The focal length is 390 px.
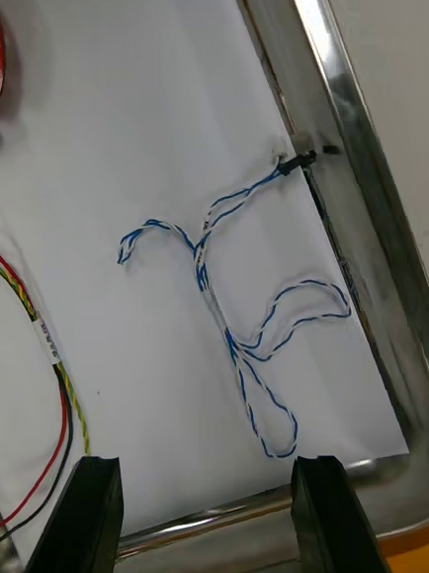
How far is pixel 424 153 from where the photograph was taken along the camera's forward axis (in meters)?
0.167

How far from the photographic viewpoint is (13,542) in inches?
8.33

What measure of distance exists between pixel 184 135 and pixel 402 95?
9.5cm

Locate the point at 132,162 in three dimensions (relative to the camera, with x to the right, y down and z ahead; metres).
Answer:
(-0.037, -0.055, 0.173)

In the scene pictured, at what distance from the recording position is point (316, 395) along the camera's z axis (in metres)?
0.186

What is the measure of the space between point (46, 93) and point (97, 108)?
0.94 inches

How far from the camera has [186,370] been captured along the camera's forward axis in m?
0.189

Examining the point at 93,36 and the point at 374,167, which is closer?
the point at 374,167

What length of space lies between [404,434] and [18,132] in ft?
0.743

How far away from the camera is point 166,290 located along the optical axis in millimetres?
182

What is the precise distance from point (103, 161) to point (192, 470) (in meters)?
0.156

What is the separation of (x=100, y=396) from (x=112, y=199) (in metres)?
0.097

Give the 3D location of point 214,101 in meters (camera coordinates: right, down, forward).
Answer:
(0.000, -0.080, 0.166)

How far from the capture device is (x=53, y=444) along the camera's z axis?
0.201 meters

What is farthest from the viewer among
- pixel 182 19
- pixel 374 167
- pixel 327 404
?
pixel 327 404

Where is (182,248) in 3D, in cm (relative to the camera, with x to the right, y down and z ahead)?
(-1.5, -1.7, 17.8)

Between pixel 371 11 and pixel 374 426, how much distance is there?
18.2cm

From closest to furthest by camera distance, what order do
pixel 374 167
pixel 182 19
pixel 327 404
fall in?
pixel 374 167, pixel 182 19, pixel 327 404

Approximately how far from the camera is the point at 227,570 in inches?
6.92

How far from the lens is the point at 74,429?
0.199 m

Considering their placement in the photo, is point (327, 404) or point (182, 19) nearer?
point (182, 19)

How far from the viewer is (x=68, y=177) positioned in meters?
0.176

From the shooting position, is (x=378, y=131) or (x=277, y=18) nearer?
(x=277, y=18)
